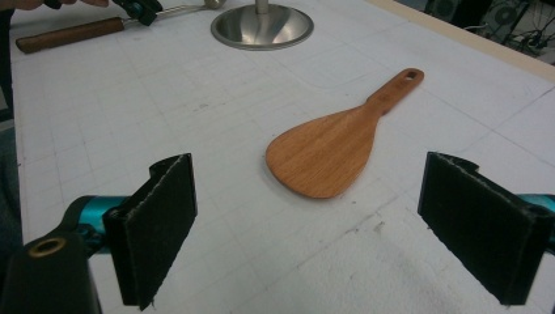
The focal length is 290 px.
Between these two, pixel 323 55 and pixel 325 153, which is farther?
pixel 323 55

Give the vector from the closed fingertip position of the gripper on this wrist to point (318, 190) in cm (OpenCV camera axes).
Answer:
(2.1, 1.8, 9.7)

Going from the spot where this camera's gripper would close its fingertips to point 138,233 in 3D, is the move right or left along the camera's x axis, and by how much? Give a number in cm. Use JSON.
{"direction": "left", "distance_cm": 4.0}

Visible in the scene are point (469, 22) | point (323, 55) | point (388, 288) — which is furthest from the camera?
point (469, 22)

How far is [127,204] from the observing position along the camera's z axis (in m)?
0.07

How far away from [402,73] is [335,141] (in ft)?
0.44

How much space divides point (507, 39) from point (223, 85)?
5.470ft

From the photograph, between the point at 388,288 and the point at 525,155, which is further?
the point at 525,155

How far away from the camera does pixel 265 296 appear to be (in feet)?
0.56

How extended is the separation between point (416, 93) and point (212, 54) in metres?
0.24

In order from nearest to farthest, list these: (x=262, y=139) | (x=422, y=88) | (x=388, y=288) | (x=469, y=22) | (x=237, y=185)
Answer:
(x=388, y=288), (x=237, y=185), (x=262, y=139), (x=422, y=88), (x=469, y=22)

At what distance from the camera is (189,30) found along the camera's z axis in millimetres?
402

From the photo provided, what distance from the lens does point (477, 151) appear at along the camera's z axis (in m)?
0.25

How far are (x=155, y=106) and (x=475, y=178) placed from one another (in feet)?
0.93

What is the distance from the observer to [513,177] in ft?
0.74

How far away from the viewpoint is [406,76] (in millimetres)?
311

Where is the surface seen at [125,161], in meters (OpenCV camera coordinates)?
(-0.129, 0.004, 0.240)

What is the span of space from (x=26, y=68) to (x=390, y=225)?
0.43 meters

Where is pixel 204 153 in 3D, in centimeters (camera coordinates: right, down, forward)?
(-6.3, -0.2, 24.5)

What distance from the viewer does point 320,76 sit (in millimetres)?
324

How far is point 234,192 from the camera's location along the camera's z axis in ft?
0.72

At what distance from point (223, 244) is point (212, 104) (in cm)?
15.3

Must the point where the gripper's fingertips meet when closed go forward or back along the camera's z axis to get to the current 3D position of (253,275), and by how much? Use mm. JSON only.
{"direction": "forward", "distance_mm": 65}

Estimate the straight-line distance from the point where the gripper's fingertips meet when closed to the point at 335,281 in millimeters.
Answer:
98

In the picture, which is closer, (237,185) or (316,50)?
(237,185)

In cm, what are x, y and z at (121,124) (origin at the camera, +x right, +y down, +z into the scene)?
(-15.0, -3.0, 27.1)

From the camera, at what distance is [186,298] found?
169 millimetres
